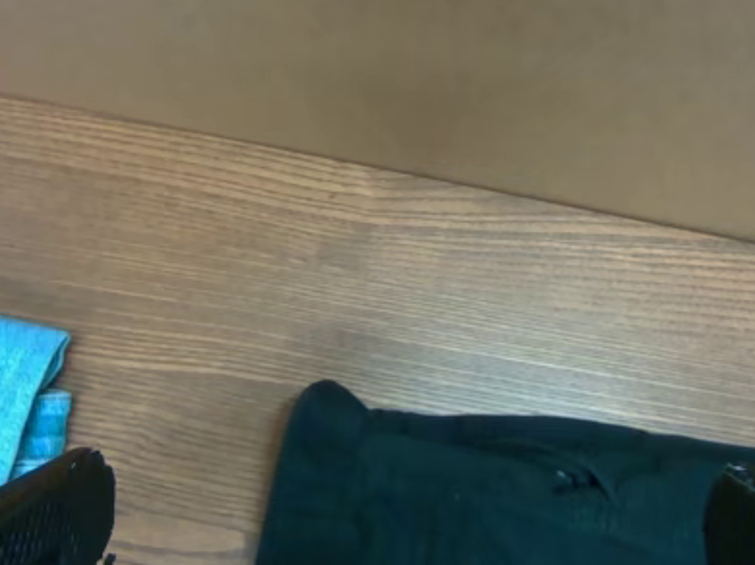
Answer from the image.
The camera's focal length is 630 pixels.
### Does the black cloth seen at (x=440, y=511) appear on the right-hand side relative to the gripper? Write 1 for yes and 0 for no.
1

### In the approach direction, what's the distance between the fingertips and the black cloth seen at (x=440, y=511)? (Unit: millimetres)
193 mm

